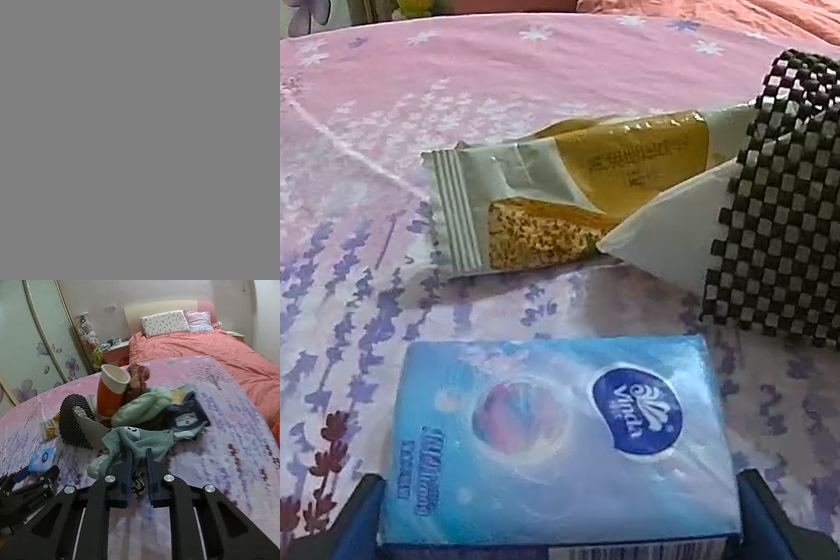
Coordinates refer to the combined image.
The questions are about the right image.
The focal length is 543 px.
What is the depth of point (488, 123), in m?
0.23
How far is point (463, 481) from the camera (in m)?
0.12
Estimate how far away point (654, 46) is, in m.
0.29
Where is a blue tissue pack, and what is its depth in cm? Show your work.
Location: (556, 461)
Opposite edges: (388, 462), (728, 454)
Size in pixels = √((728 − 388)² + (462 − 454)²) = 340 px
True size ≈ 7.8 cm
Distance from the camera = focal length × true size ÷ size in pixels = 543 × 7.8 ÷ 340 = 12.5 cm
